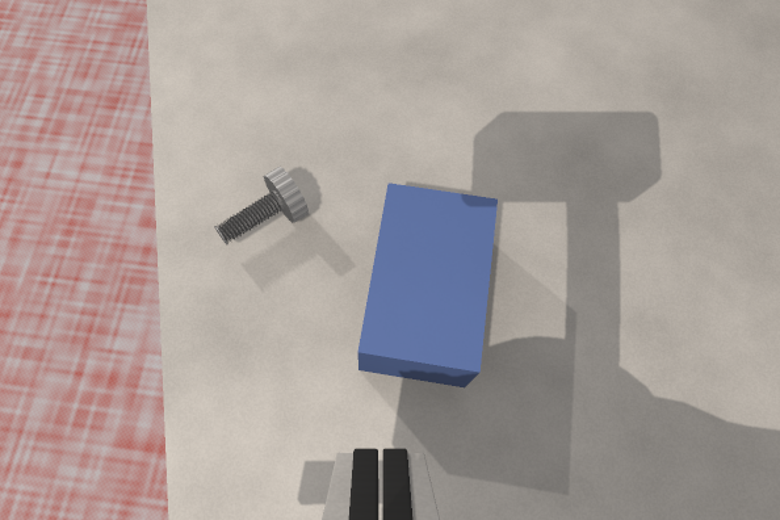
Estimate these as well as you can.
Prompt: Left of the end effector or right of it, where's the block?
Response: It's right for the block.

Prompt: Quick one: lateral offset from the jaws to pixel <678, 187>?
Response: 11.3 centimetres to the right.

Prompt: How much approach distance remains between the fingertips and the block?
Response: The block is 5.9 centimetres ahead.

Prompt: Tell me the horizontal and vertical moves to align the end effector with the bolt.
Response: Needs 4.0 centimetres to the left and 4.6 centimetres up to point at the bolt.

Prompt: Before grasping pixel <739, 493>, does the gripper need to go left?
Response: no

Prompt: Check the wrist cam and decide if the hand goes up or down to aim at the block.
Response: The gripper should go up.

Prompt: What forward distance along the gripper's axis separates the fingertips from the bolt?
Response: Close to 9.0 centimetres.

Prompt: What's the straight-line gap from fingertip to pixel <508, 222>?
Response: approx 11.9 centimetres

